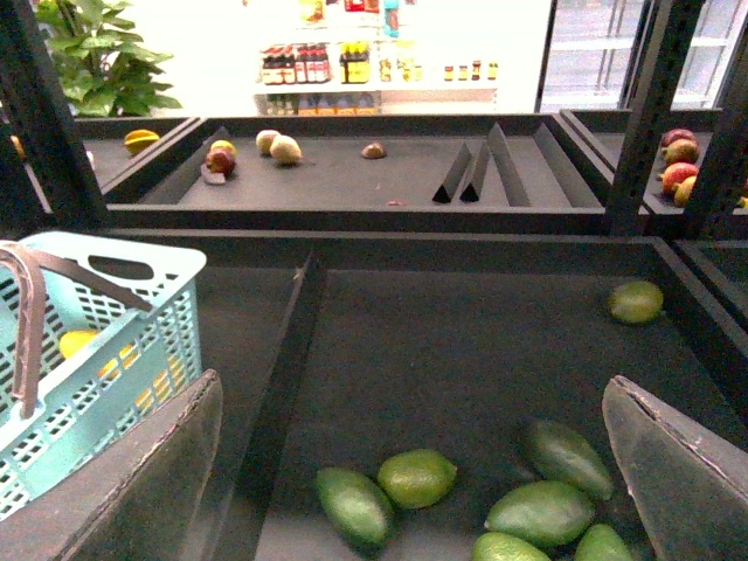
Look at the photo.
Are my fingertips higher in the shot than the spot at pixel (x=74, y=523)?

Yes.

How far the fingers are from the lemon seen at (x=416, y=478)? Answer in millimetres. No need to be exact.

424 millimeters in a straight line.

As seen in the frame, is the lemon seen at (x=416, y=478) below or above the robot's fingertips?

The lemon seen at (x=416, y=478) appears below the robot's fingertips in the frame.

